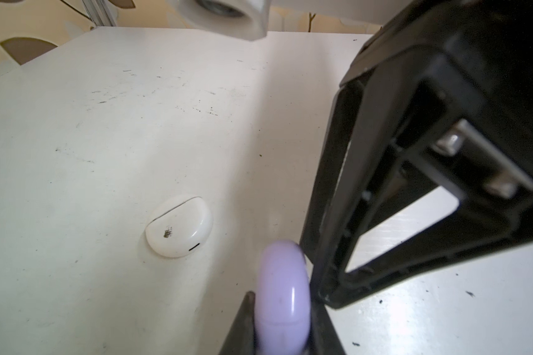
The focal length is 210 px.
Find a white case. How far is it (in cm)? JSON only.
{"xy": [178, 226], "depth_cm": 15.6}
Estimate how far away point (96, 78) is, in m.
0.346
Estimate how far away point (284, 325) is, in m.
0.067
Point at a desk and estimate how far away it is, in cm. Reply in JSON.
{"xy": [114, 129], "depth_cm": 26.2}
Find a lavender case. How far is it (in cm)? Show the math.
Position in the image: (283, 283)
Opposite edges: (254, 306), (310, 306)
Size in the image = 310 - 254 = 56 px
Physical size ≈ 2.0 cm
Depth = focal length * physical size / size in the image = 210 * 2.0 / 56 = 7.5 cm
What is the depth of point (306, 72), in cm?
36.2
